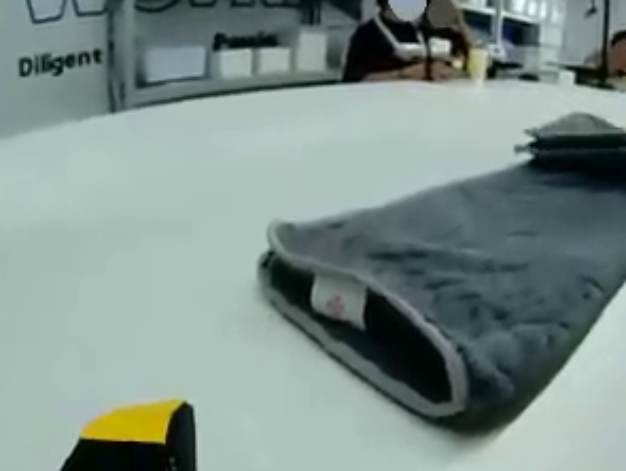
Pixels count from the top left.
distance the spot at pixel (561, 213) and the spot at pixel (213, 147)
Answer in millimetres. 441 mm
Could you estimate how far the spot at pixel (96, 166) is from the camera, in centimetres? 53.3 cm
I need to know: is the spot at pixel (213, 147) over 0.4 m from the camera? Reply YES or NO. YES
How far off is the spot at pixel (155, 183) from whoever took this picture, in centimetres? 45.5 cm
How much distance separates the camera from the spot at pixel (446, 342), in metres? 0.144 m
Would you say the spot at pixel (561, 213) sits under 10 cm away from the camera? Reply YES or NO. NO
